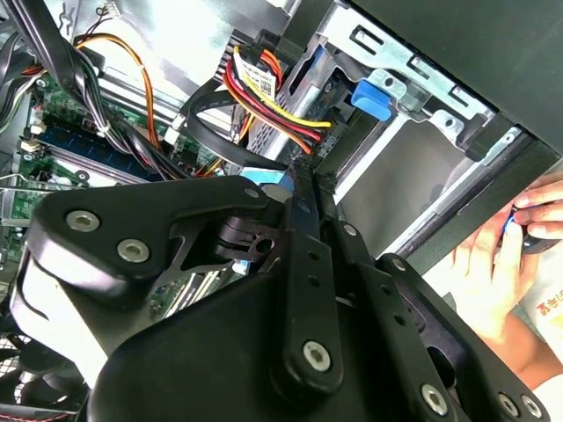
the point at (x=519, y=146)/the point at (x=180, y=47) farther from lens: The point at (x=180, y=47)
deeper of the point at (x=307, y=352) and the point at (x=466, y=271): The point at (x=466, y=271)
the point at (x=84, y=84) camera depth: 0.198 metres
